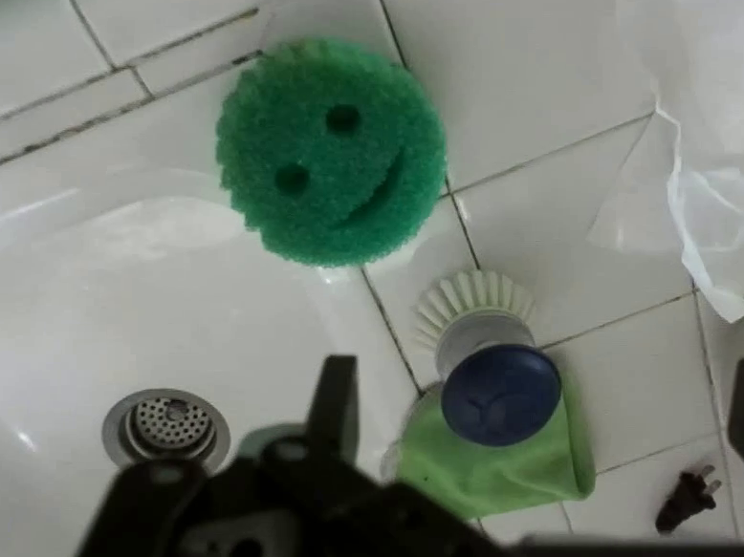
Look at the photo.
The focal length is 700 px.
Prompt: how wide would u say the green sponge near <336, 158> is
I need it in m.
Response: 0.09

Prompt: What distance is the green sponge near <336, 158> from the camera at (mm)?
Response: 298

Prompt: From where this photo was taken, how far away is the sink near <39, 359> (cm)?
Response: 59

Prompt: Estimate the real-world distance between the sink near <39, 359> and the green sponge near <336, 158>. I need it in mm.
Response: 422

